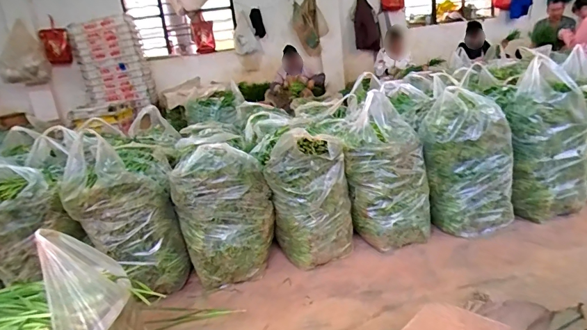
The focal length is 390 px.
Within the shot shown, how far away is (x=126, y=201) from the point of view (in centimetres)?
133.0

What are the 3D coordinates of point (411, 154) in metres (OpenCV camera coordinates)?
(0.450, -0.041, 1.483)

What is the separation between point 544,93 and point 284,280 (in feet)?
3.950

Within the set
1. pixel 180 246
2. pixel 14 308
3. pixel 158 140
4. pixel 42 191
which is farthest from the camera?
pixel 158 140

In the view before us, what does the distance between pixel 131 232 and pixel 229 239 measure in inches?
13.21

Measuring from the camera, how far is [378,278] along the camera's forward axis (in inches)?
54.68

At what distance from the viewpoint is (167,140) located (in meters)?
2.100

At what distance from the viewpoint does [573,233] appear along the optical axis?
1474 mm

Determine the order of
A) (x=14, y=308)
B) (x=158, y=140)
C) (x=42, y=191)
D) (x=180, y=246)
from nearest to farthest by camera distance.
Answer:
(x=14, y=308), (x=42, y=191), (x=180, y=246), (x=158, y=140)

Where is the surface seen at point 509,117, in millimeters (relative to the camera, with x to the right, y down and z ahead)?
(852, -188, 1533)

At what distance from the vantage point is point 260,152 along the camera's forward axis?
151.9 centimetres

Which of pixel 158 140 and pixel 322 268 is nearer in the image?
pixel 322 268

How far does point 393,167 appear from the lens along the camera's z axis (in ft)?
4.808

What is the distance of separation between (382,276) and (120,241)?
36.38 inches

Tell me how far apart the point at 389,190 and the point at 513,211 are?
0.505 m

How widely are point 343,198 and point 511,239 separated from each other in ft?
2.191

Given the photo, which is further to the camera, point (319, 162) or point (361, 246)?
point (361, 246)

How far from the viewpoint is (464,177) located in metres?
1.477

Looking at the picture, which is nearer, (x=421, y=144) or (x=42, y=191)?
(x=42, y=191)

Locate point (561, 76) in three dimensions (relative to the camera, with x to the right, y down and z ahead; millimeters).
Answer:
(1032, -339, 1496)

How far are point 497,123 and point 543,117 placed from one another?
6.75 inches

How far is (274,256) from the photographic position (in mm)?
1571

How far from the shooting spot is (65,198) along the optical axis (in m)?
1.271
